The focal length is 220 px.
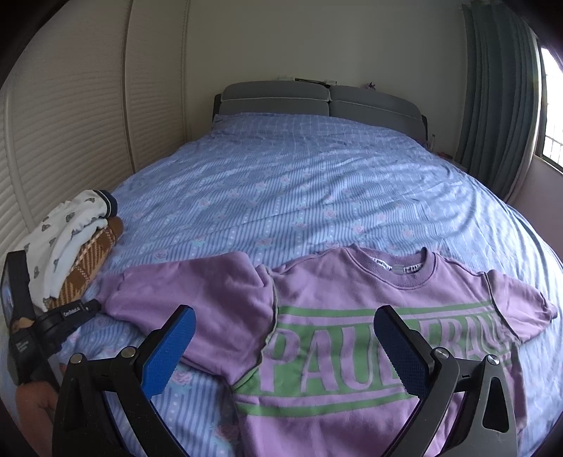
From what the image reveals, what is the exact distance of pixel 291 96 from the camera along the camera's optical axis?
1.47 meters

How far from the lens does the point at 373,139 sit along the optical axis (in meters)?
1.14

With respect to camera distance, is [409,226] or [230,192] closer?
[409,226]

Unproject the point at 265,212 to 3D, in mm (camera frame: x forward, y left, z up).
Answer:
(395, 35, 54)

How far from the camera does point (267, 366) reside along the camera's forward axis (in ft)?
0.60

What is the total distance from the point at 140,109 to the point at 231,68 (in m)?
0.95

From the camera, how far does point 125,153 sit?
1.09 m

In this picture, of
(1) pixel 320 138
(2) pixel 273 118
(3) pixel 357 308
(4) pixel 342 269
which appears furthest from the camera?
(2) pixel 273 118

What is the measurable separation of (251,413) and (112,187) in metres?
1.48

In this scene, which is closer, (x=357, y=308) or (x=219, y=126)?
(x=357, y=308)

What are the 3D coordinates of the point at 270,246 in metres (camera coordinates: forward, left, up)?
(0.318, 0.021, -0.006)

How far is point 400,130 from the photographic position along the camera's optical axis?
4.755 feet

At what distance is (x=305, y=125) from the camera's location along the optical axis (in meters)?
1.23

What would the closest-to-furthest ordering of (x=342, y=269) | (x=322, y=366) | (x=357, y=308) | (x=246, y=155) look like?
(x=322, y=366), (x=357, y=308), (x=342, y=269), (x=246, y=155)

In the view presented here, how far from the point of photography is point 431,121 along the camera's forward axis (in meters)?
1.64

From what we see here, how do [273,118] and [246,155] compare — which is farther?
[273,118]

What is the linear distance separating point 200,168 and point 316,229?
1.443 feet

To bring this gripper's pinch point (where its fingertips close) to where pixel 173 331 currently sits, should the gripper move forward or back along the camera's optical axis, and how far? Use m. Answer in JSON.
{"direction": "back", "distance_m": 0.046}

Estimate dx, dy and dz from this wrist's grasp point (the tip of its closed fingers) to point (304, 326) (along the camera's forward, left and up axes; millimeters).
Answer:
(86, -20, -52)

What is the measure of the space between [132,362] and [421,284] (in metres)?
0.33

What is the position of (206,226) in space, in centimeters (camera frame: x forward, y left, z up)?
(36.4, 13.8, 2.7)

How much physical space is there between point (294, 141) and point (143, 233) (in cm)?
81.1

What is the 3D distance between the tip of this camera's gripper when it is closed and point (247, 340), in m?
0.11

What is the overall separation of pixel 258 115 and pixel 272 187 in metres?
1.24

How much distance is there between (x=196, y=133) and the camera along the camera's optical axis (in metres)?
1.89

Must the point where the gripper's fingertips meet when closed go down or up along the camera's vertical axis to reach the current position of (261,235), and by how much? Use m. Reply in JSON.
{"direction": "up", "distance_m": 0.047}

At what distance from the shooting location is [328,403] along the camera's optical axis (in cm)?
15.4
